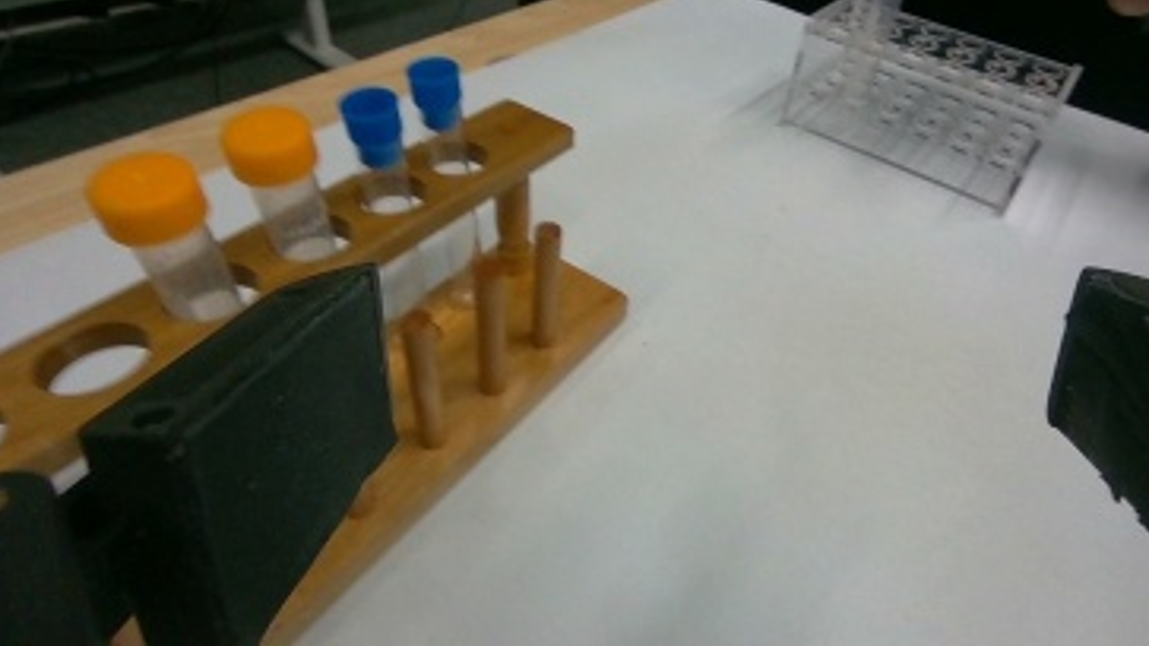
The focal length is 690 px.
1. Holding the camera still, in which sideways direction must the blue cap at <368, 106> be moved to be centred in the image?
right
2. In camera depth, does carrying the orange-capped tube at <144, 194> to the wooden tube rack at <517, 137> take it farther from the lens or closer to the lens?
farther
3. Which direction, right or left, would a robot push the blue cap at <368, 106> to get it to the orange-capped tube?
left
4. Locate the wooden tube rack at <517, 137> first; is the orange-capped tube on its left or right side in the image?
left
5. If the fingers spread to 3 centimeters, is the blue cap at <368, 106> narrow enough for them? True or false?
true
